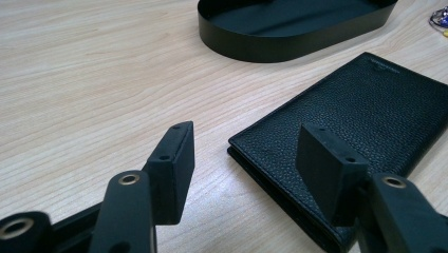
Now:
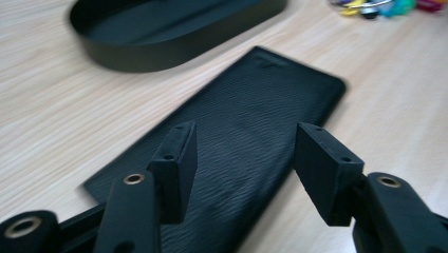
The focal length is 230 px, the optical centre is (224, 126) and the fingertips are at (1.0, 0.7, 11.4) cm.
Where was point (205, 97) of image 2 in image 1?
[321, 89]
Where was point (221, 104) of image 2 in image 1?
[339, 97]
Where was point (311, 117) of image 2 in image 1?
[431, 120]
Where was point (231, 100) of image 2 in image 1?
[349, 95]
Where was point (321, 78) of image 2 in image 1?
[438, 87]
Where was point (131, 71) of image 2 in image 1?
[245, 59]
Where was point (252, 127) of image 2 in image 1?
[369, 122]
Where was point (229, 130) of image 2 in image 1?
[348, 122]
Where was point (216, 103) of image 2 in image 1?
[334, 95]
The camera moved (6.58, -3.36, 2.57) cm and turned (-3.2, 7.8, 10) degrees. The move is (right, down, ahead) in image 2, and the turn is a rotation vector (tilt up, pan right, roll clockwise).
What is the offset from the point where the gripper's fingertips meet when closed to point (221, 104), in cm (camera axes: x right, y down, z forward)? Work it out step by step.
In image 1: (339, 97)
Lens distortion: small
Without the rotation = (339, 97) rotated by (3.2, -7.8, -10) degrees = (296, 70)
Parallax in x = 296 − 221 = 75 px
Pixels from centre = 296 − 224 = 72 px
Depth = (focal length × move right − pixels from centre × move ahead) ÷ parallax = (230 × 6.58 − 72 × 2.57) ÷ 75 = (1513.4 − 185.04) ÷ 75 = 1328.36 ÷ 75 = 17.7 cm
Right of the camera = (x − centre x) × depth ÷ focal length = (221 − 224) × 17.7 ÷ 230 = -0.2 cm
Down from the camera = (y − centre y) × depth ÷ focal length = (104 − 126) × 17.7 ÷ 230 = -1.7 cm
From the fingertips = (right, down, depth) − fingertips = (-0.2, -1.7, 17.7) − (1.0, 0.7, 11.4) = (-1.2, -2.4, 6.3) cm
If I closed now, would that point be between the fingertips? no
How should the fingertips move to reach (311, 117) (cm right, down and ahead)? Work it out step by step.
In image 1: (431, 120)
Lens distortion: small
Without the rotation = (431, 120) rotated by (3.2, -7.8, -10) degrees = (377, 78)
Parallax in x = 377 − 311 = 66 px
Pixels from centre = 377 − 224 = 153 px
Depth = (focal length × move right − pixels from centre × move ahead) ÷ parallax = (230 × 6.58 − 153 × 2.57) ÷ 66 = (1513.4 − 393.21) ÷ 66 = 1120.19 ÷ 66 = 17.0 cm
Right of the camera = (x − centre x) × depth ÷ focal length = (311 − 224) × 17.0 ÷ 230 = 6.4 cm
Down from the camera = (y − centre y) × depth ÷ focal length = (117 − 126) × 17.0 ÷ 230 = -0.7 cm
From the fingertips = (right, down, depth) − fingertips = (6.4, -0.7, 17.0) − (1.0, 0.7, 11.4) = (5.4, -1.4, 5.6) cm
If I closed now, would that point be between the fingertips? no
